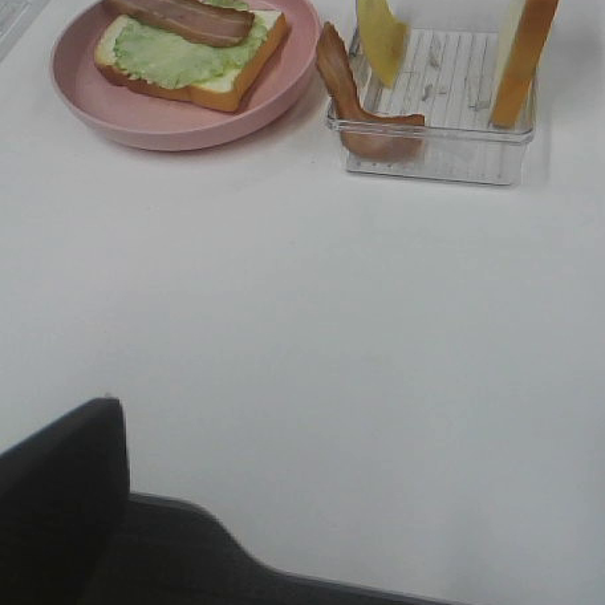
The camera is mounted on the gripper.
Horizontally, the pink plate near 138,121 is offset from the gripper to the left.
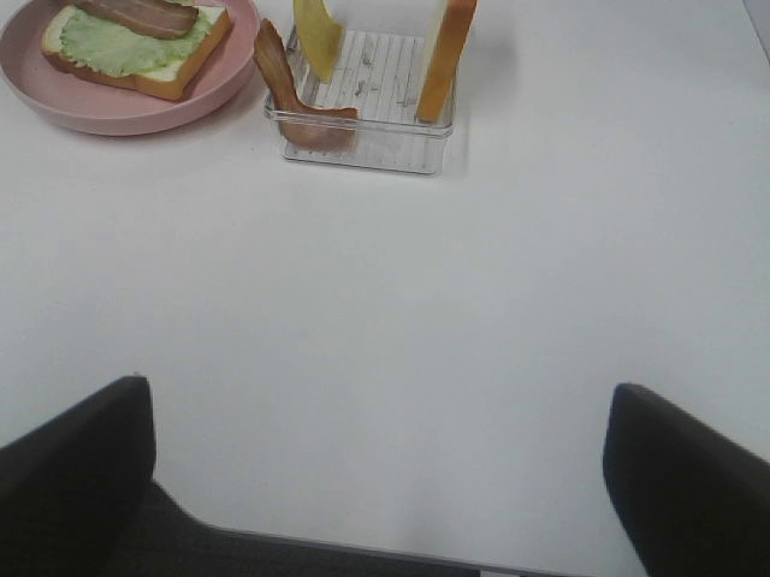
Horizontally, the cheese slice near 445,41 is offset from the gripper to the right.
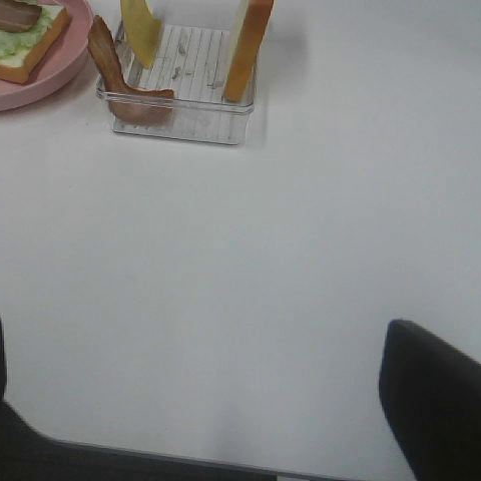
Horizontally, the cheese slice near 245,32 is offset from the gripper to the right.
